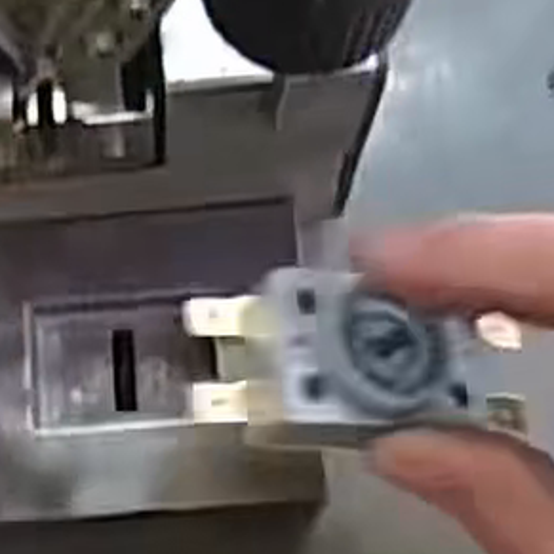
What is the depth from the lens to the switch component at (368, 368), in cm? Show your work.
Edges: (191, 394), (474, 364)
True size across the line of sight ≈ 4.7 cm
Size in the image = √((474 - 191)² + (394 - 364)²) = 285 px
Focal length ≈ 1380 px
Distance from the camera = focal length · true size / size in the image = 1380 · 4.7 / 285 = 22.8 cm
